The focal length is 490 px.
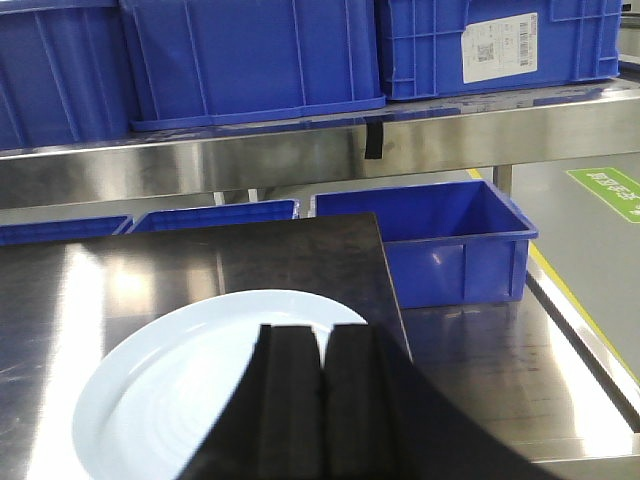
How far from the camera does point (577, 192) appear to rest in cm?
207.1

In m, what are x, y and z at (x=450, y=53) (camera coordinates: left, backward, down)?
(-0.178, -0.675, -0.234)

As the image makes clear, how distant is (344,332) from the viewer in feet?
0.359

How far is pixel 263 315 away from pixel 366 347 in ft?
0.953

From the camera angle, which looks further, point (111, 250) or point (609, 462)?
point (609, 462)

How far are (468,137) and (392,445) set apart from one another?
480mm

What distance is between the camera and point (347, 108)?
2.240ft

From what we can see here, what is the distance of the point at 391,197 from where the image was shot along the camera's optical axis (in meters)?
1.135

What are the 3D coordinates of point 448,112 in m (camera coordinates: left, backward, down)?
(-0.138, -0.530, -0.121)

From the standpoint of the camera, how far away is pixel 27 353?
382mm

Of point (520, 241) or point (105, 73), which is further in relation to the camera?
point (520, 241)

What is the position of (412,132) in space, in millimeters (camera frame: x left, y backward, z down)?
(-97, -519, -97)

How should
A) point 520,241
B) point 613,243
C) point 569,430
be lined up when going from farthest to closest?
1. point 613,243
2. point 520,241
3. point 569,430

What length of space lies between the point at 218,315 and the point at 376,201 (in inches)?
31.13

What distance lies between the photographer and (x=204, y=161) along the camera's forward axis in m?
0.540

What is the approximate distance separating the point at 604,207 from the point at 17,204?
1.977 metres

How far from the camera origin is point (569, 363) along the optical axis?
912 millimetres

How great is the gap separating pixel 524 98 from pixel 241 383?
0.589 m

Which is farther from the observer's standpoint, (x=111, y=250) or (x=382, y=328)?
(x=111, y=250)

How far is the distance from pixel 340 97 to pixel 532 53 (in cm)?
26.5

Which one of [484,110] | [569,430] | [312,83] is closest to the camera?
[484,110]

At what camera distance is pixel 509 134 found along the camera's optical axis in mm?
516

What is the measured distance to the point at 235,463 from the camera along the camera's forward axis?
2.90 inches
